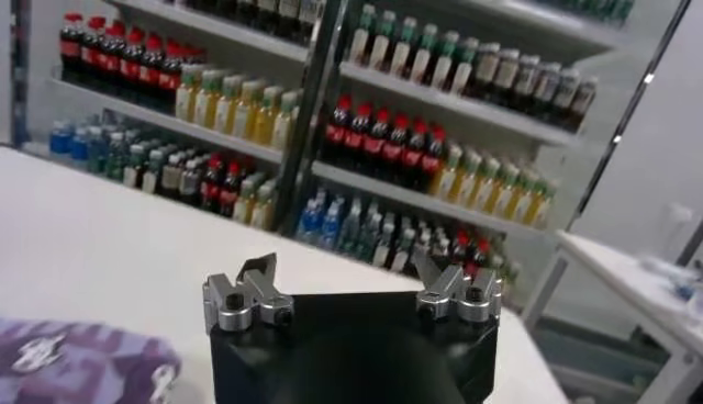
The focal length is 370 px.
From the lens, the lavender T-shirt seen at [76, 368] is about 20.9 cm away.
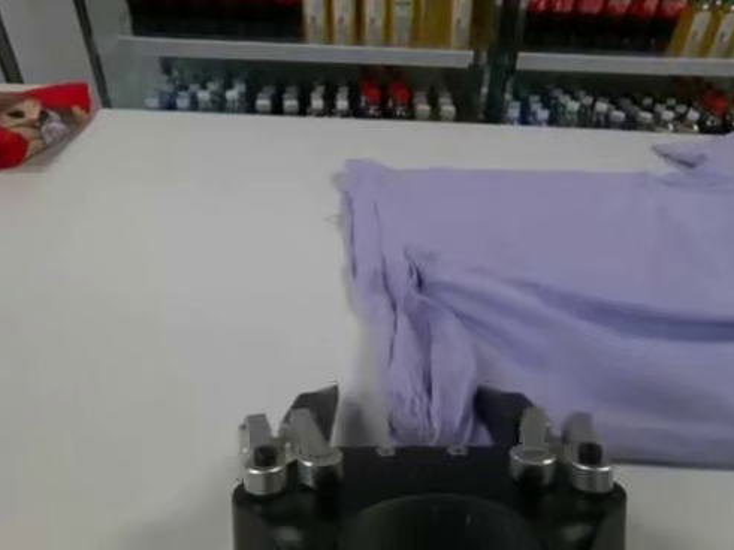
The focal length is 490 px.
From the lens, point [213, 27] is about 122.8 cm away.
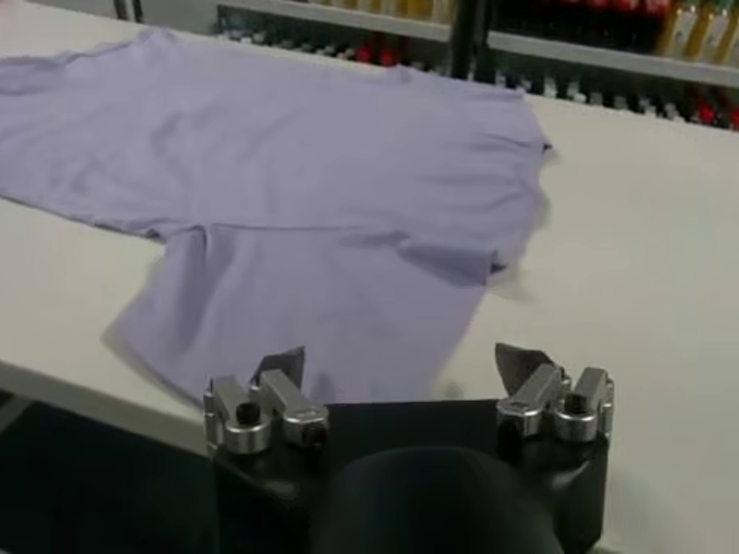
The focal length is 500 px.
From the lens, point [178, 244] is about 32.9 cm away.
